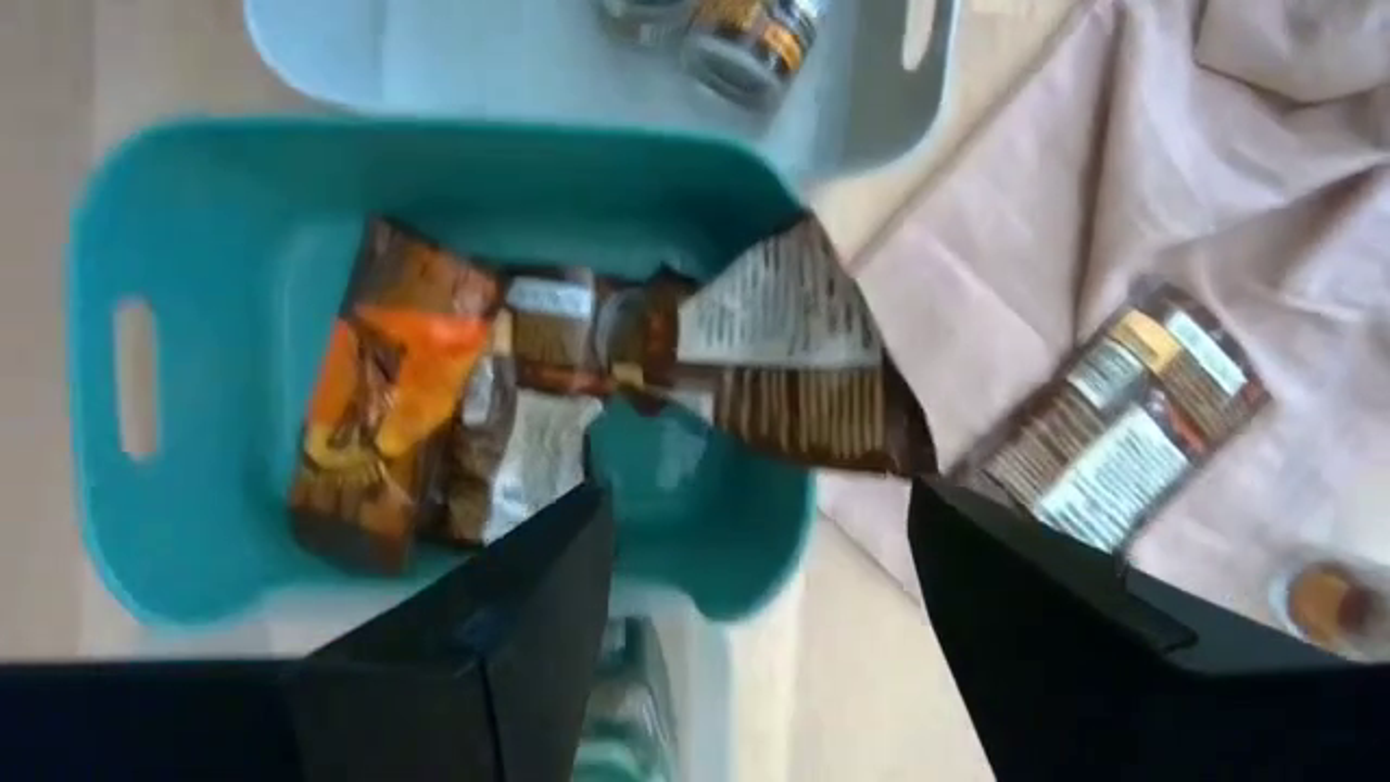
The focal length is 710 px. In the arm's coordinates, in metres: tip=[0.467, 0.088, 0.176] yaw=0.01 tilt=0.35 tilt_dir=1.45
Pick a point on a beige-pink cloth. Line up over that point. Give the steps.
Beige-pink cloth: at (1180, 155)
Spot straight below the gripper: (700, 428)
Error right in the picture ≈ 0.188 m
Error up in the picture ≈ 0.109 m
Picture right, in the arm's axes = (cos(yaw), sin(yaw)) = (cos(0.01), sin(0.01)) = (1.000, 0.010)
Picture up, in the arm's axes = (-sin(yaw), cos(yaw)) = (-0.010, 1.000)
Move = error right · picture right + error up · picture up = 0.188 · (1.000, 0.010) + 0.109 · (-0.010, 1.000) = (0.187, 0.111) m
New position = tip + move = (0.467, 0.088) + (0.187, 0.111) = (0.654, 0.199) m
Length of the move = √(0.187² + 0.111²) = 0.217 m
Lined up before the move (within 0.02 m)? 0.217 ≥ 0.02, so no
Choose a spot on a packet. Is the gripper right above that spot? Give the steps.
Packet: at (1113, 435)
Spot straight below the gripper: (700, 428)
Error right in the picture ≈ 0.171 m
Error up in the picture ≈ -0.002 m
Picture right, in the arm's axes = (cos(yaw), sin(yaw)) = (cos(0.01), sin(0.01)) = (1.000, 0.010)
Picture up, in the arm's axes = (-sin(yaw), cos(yaw)) = (-0.010, 1.000)
Move = error right · picture right + error up · picture up = 0.171 · (1.000, 0.010) + (-0.002) · (-0.010, 1.000) = (0.171, 0.000) m
New position = tip + move = (0.467, 0.088) + (0.171, 0.000) = (0.638, 0.088) m
Length of the move = √(0.171² + 0.000²) = 0.171 m
Lined up (within 0.02 m)? 0.171 ≥ 0.02, so no
